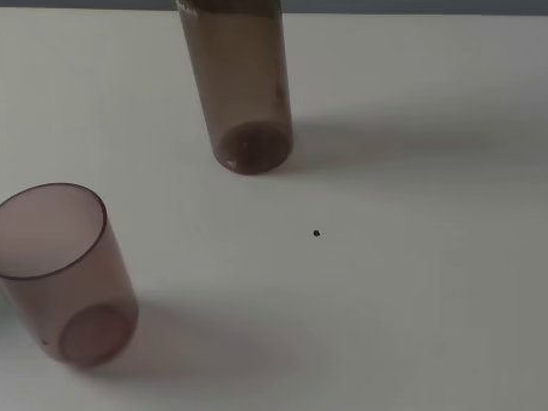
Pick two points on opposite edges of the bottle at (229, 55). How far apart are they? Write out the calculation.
Actual size ~ 6.0 cm
Edge pixels: (190, 59), (283, 50)
Size in pixels = sqrt((283 - 190)**2 + (59 - 50)**2) = 93 px
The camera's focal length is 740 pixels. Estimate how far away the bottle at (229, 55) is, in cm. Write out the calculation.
Distance from the camera = focal length * actual size / size in pixels = 740 * 6.0 / 93 = 47.7 cm
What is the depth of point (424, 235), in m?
0.47
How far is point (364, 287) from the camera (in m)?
0.44
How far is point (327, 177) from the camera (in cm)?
51.1
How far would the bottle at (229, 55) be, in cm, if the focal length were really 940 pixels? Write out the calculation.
Distance from the camera = focal length * actual size / size in pixels = 940 * 6.0 / 93 = 60.6 cm
